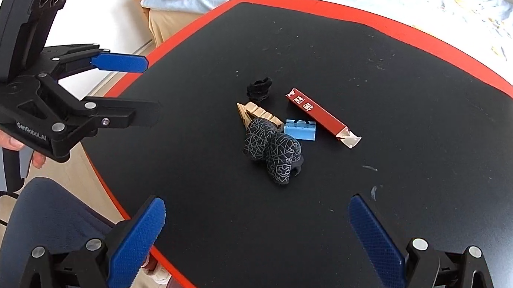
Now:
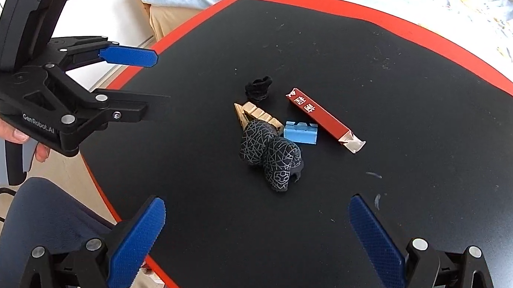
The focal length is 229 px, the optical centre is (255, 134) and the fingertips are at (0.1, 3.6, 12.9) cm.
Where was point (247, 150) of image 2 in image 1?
[250, 145]
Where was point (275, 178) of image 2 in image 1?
[277, 172]
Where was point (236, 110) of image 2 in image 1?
[238, 109]
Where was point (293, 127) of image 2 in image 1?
[293, 124]
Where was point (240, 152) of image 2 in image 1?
[244, 148]
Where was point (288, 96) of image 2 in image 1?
[288, 95]
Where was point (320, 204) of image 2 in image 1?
[320, 197]
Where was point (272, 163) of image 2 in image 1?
[275, 157]
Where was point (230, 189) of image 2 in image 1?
[234, 183]
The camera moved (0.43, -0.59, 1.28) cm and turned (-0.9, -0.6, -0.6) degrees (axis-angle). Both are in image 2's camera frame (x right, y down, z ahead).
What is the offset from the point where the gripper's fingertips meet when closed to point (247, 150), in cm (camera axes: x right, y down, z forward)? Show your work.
Match in image 1: (250, 145)
Lens distortion: small
Corrected for the turn = (250, 145) rotated by (0.9, 0.6, 0.6) degrees = (252, 141)
Disparity in y = 141 − 150 = -9 px, too small to triangulate
Depth by eye ≈ 19.3 cm
Right of the camera = (x − centre x) × depth ÷ focal length = (247 − 255) × 19.3 ÷ 229 = -0.7 cm
Down from the camera = (y − centre y) × depth ÷ focal length = (150 − 134) × 19.3 ÷ 229 = 1.3 cm
Offset = (right, down, depth) − fingertips = (-0.7, 1.3, 19.3) − (0.1, 3.6, 12.9) = (-0.8, -2.3, 6.4) cm
Between the fingers? no
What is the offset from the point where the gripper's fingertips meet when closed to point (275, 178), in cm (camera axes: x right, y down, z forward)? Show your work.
Match in image 1: (277, 172)
Lens distortion: small
Corrected for the turn = (277, 172) rotated by (0.9, 0.6, 0.6) degrees = (279, 169)
Disparity in y = 169 − 178 = -9 px, too small to triangulate
Depth by eye ≈ 18.2 cm
Right of the camera = (x − centre x) × depth ÷ focal length = (275 − 255) × 18.2 ÷ 229 = 1.6 cm
Down from the camera = (y − centre y) × depth ÷ focal length = (178 − 134) × 18.2 ÷ 229 = 3.5 cm
Offset = (right, down, depth) − fingertips = (1.6, 3.5, 18.2) − (0.1, 3.6, 12.9) = (1.5, -0.1, 5.3) cm
Between the fingers? no
